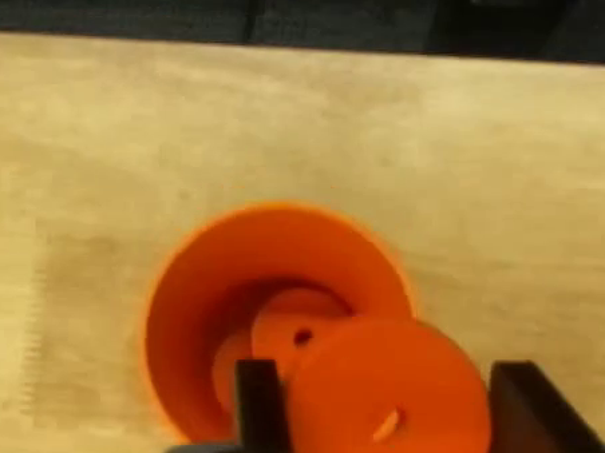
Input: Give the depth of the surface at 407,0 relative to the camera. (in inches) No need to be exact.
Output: 47
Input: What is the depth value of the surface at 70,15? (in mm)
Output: 1170
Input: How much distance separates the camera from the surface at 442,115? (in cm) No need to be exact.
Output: 37
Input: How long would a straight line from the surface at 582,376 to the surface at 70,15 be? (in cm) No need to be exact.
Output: 95
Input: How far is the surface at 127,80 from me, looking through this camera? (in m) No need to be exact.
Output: 0.37
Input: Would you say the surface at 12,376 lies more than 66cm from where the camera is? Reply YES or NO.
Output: NO
